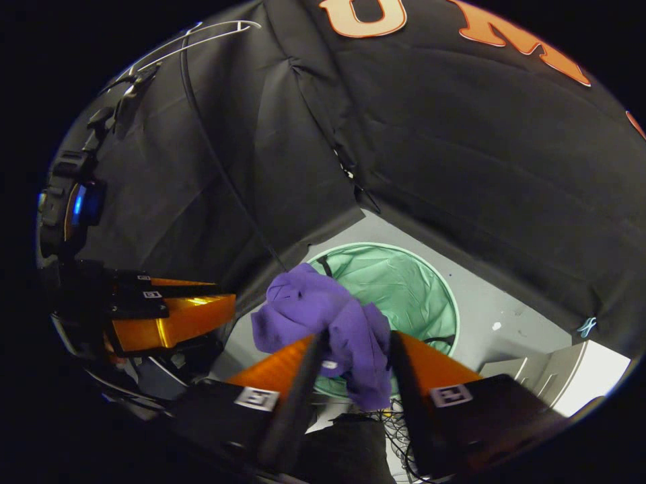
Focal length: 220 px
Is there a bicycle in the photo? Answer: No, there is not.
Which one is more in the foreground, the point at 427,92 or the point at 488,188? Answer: the point at 427,92
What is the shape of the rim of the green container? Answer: The rim of the green container is round.
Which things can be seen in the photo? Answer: The photo shows a purple cloth, a round green container, robotic grippers with orange fingers, black fabric walls, orange-edged letters, cables and a grey floor.
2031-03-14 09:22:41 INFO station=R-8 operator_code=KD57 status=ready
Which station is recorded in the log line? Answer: Station R-8.
